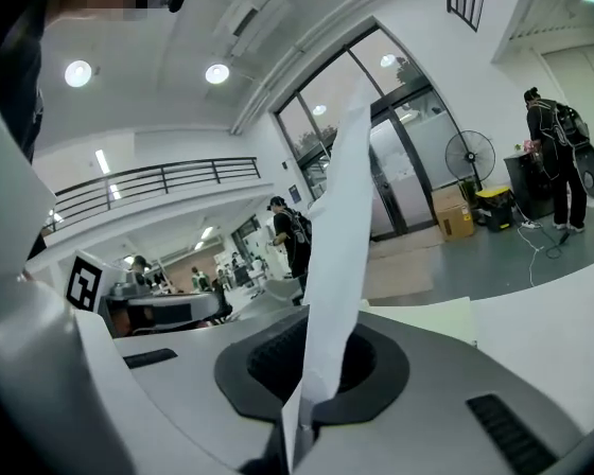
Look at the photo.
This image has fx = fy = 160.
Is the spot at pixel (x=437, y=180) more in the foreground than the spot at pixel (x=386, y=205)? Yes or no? yes
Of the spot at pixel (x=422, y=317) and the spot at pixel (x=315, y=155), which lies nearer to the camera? the spot at pixel (x=422, y=317)
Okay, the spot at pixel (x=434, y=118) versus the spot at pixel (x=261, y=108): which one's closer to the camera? the spot at pixel (x=434, y=118)
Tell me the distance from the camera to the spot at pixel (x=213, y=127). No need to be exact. 4.0 m
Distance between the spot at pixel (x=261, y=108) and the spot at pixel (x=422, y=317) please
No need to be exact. 5.6 m
